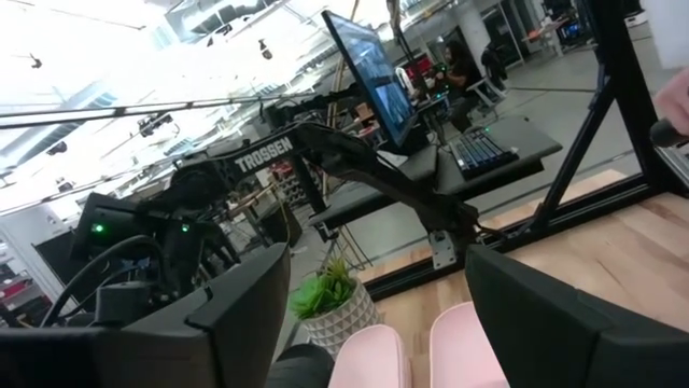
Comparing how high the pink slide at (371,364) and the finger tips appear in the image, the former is lower.
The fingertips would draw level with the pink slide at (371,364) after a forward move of 16.3 centimetres.
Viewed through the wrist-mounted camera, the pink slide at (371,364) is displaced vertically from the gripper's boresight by 21.1 centimetres down.
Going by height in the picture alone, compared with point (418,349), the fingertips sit higher.
